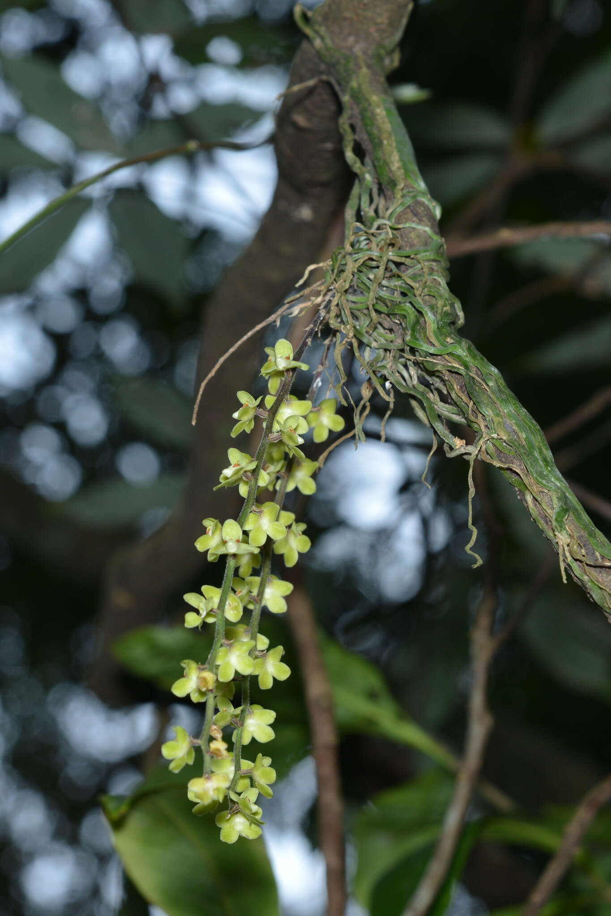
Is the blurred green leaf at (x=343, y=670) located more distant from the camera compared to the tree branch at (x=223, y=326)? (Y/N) Y
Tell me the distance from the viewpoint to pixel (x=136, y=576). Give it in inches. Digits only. 23.5
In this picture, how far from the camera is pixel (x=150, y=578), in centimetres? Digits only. 58.9
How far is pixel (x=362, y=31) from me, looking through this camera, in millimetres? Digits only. 289
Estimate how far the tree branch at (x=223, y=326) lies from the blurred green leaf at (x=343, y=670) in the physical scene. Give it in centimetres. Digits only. 15.9
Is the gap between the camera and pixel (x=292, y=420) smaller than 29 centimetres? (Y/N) Y
